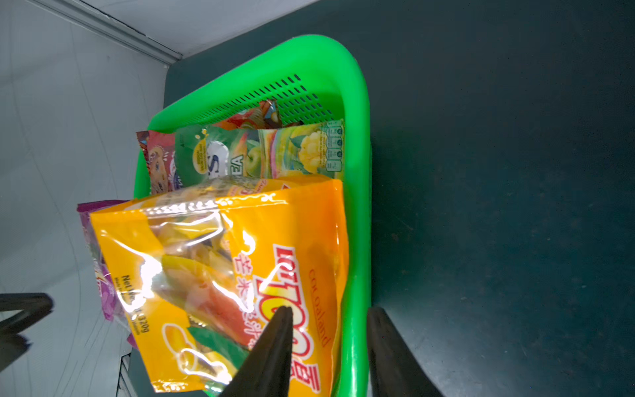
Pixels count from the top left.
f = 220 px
How do I reposition the tool tip sideways and up or down so it's aimed at the green basket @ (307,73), in cm? Write numbers in words. -> One centimetre to the left; nine centimetres up
Is the yellow-orange bag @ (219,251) on the gripper's right or left side? -> Left
Quick check: fingertips to the yellow-orange bag, along the approach axis, how far, in cm? Write numbers in words. -> Four centimetres
